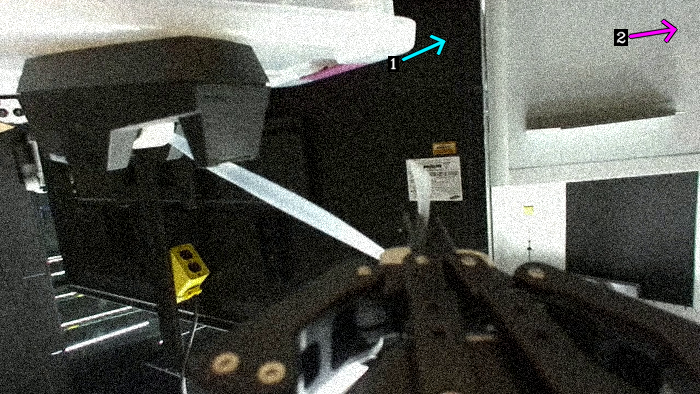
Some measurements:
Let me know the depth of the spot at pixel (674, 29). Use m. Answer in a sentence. The depth of the spot at pixel (674, 29) is 0.933 meters.
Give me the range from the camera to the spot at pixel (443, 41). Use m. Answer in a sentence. The camera depth at the spot at pixel (443, 41) is 0.614 meters.
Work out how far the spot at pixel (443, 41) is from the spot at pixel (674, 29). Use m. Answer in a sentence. Taking depth into account, the spot at pixel (443, 41) and the spot at pixel (674, 29) are 0.704 meters apart.
